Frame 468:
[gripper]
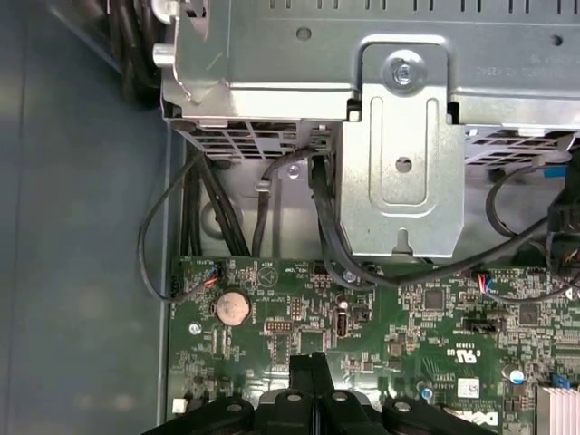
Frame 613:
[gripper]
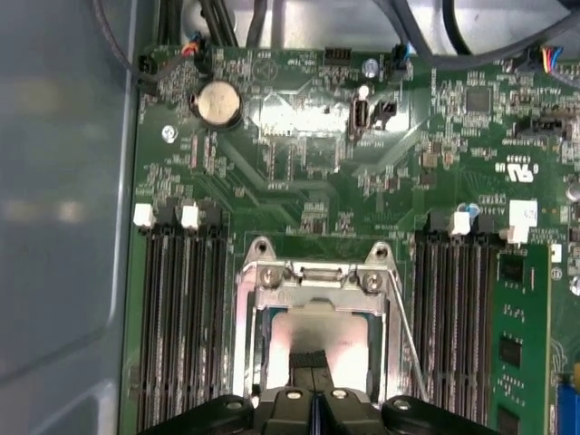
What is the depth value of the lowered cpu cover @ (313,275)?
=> 6.4 in
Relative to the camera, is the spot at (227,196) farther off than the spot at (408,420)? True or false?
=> true
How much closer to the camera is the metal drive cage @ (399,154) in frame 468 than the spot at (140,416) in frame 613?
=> 1.0 in
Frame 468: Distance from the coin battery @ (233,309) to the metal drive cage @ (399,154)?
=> 5.3 in
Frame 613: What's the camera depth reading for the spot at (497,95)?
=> 6.7 in
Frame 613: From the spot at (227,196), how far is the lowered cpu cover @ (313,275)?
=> 2.1 in
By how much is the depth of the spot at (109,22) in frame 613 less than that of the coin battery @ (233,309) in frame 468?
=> 2.6 in
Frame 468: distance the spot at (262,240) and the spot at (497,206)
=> 6.1 in
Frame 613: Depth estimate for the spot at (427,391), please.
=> 6.4 in
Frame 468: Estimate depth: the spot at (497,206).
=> 9.2 in
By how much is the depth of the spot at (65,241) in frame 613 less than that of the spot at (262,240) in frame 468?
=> 4.4 in
